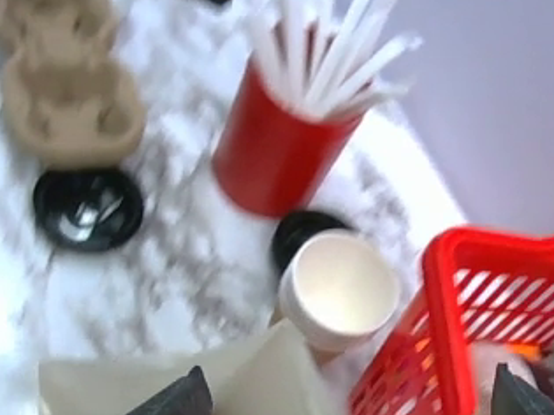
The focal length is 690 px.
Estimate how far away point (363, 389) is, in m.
0.578
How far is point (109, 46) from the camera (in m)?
0.629
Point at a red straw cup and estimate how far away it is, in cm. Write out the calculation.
Location: (273, 157)
Opposite edges: (228, 125), (326, 172)
Size in the image = √((326 − 228)² + (172 − 125)²) = 109 px
Real size ≈ 9.5 cm
Distance from the camera = focal length × real size / size in the image = 690 × 9.5 / 109 = 60.1 cm
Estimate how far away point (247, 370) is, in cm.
36.8
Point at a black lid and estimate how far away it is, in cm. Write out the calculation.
Location: (88, 210)
Opposite edges: (34, 211), (141, 211)
Size in the image = 141 − 34 = 107 px
Real size ≈ 8.5 cm
Distance from the camera = focal length × real size / size in the image = 690 × 8.5 / 107 = 54.8 cm
